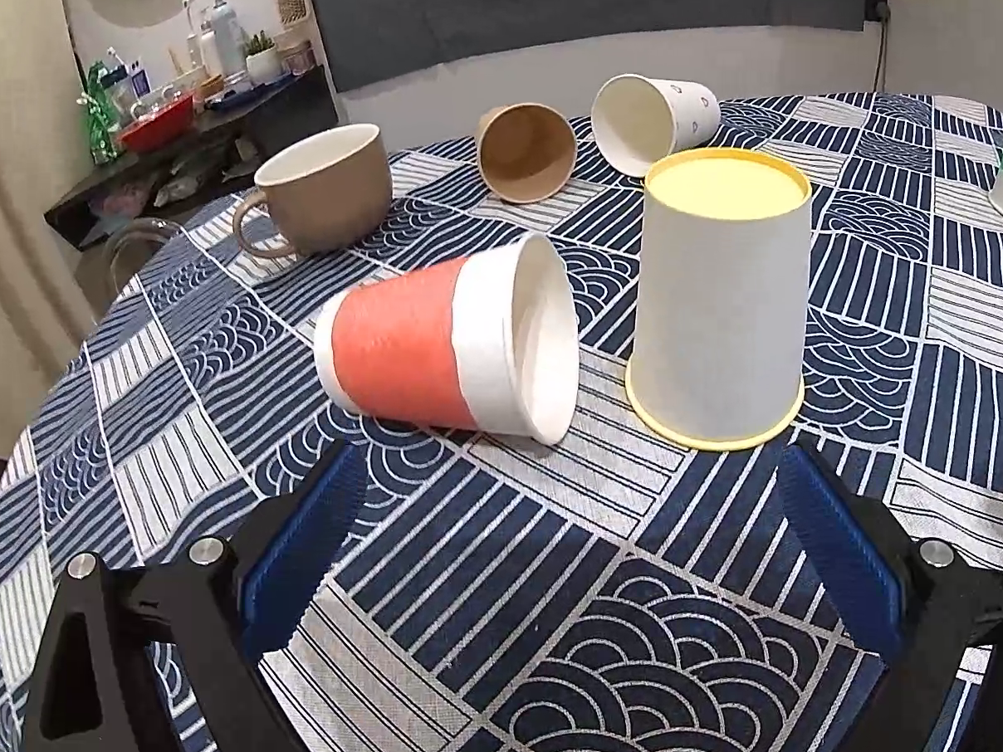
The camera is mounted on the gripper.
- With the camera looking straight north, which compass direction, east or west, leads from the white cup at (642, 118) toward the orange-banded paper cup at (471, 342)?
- west
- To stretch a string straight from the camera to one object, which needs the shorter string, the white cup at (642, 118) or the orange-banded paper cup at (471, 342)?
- the orange-banded paper cup
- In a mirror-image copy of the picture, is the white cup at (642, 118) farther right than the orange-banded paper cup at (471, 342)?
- no
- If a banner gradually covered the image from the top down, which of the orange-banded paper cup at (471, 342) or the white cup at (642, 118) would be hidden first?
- the white cup
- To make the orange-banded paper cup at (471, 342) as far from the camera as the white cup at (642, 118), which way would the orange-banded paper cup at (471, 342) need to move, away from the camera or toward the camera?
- away from the camera
